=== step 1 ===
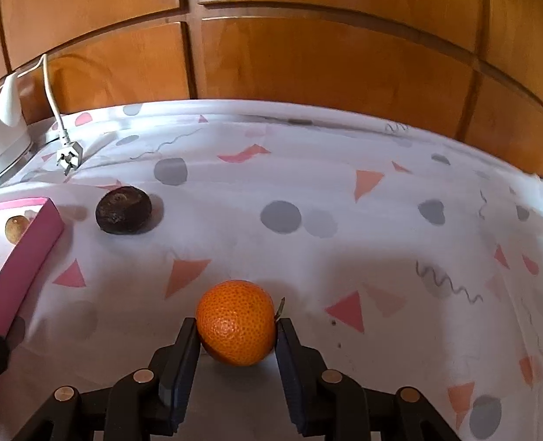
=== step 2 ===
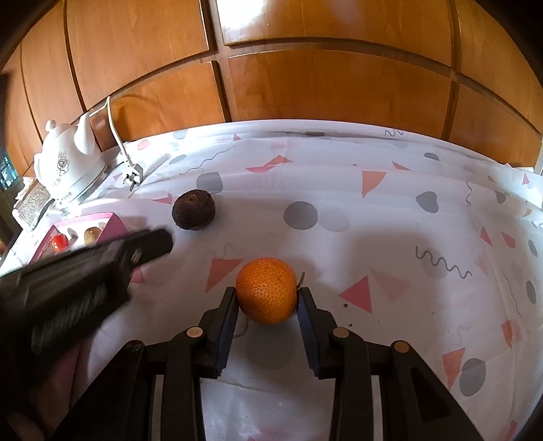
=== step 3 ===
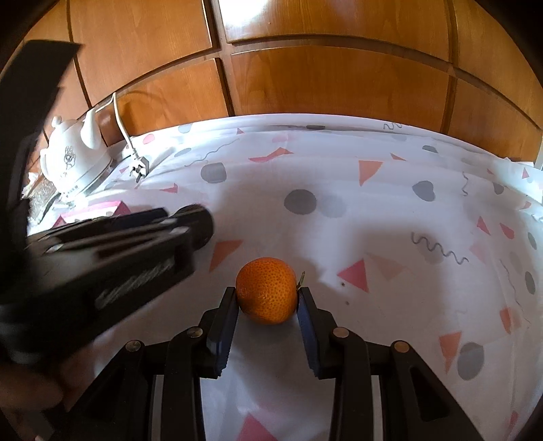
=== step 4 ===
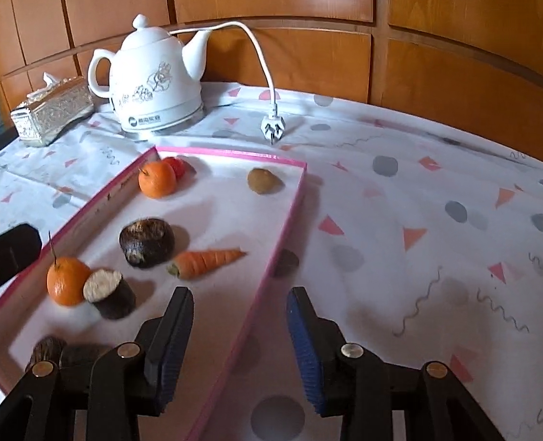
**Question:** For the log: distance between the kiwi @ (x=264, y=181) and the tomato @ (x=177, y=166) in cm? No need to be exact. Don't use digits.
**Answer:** ten centimetres

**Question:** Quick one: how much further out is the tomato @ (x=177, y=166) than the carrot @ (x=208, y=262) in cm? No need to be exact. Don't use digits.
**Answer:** nine centimetres

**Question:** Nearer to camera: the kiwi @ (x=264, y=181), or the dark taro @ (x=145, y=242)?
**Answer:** the dark taro

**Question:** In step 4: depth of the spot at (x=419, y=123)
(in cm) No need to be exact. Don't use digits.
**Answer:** forty-one centimetres

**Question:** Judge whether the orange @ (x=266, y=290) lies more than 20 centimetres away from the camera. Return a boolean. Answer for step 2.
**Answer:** false

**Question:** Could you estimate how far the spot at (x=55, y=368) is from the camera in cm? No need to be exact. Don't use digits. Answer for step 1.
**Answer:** nine centimetres

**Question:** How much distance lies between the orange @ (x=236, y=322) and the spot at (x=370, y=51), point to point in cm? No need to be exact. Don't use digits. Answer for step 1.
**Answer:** thirty-four centimetres

